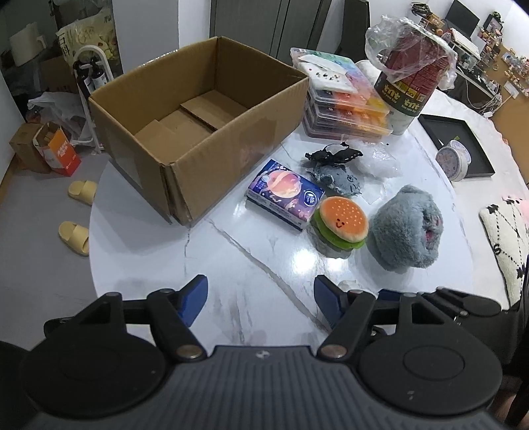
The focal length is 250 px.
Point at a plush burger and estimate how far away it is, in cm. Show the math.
Location: (339, 218)
Endpoints: (318, 207), (365, 238)
Apparent size = sqrt((365 - 318)^2 + (238 - 207)^2) = 56 px
Real size: about 5.8 cm
Distance from the camera = focal length * real size / apparent size = 250 * 5.8 / 56 = 25.9 cm
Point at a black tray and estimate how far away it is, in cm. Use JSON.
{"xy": [441, 129], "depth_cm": 88.7}
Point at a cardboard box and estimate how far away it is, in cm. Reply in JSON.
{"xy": [184, 124], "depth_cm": 30.4}
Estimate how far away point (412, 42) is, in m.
0.233
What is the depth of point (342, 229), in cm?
23.4
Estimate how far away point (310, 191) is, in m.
0.261
